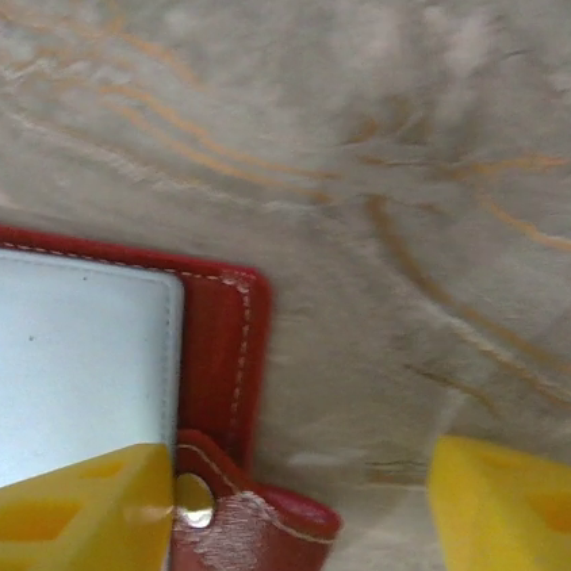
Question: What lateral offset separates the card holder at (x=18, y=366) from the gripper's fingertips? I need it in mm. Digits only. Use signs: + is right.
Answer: -54

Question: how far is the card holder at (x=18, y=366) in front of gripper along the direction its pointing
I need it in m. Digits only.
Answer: 0.012

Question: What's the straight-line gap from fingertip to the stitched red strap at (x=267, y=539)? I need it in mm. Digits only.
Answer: 18

